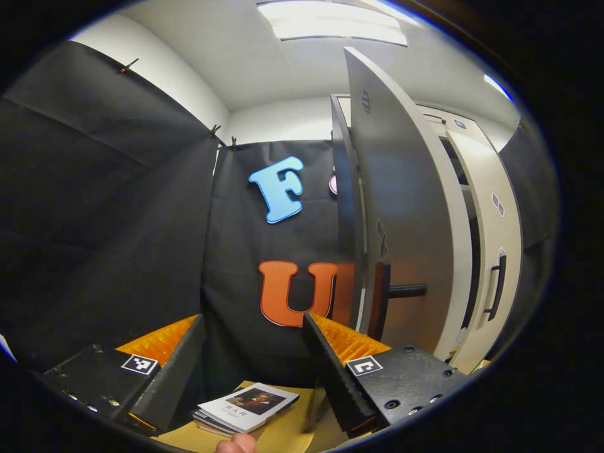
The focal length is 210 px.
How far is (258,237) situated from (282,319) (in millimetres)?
390

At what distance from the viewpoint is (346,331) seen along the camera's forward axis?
12.0cm

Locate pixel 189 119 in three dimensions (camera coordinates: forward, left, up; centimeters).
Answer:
(67.0, 46.6, 55.3)

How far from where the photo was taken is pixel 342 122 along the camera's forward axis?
0.412 meters

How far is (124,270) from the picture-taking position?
412 mm

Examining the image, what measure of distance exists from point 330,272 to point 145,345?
2.331 ft

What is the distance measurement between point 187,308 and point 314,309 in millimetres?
498

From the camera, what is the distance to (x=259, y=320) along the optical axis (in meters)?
0.694

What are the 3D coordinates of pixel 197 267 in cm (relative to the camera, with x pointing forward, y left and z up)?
(72.5, 41.8, -19.1)

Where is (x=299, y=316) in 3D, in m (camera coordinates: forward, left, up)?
(0.698, -0.006, -0.385)

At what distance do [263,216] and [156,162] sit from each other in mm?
510

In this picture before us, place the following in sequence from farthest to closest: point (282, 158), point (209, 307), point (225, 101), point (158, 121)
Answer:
1. point (225, 101)
2. point (282, 158)
3. point (209, 307)
4. point (158, 121)

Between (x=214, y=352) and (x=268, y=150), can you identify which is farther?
(x=268, y=150)

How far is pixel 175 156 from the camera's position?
2.109 ft

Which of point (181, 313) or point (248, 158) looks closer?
point (181, 313)

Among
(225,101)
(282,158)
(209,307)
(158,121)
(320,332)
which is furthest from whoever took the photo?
(225,101)

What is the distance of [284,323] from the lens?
691 mm

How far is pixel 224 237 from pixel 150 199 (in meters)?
0.362

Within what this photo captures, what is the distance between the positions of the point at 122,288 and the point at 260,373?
0.671 m

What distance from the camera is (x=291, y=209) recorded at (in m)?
0.865

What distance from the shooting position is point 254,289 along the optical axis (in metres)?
0.734

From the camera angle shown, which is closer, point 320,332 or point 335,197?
point 320,332

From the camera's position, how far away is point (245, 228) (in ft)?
2.713
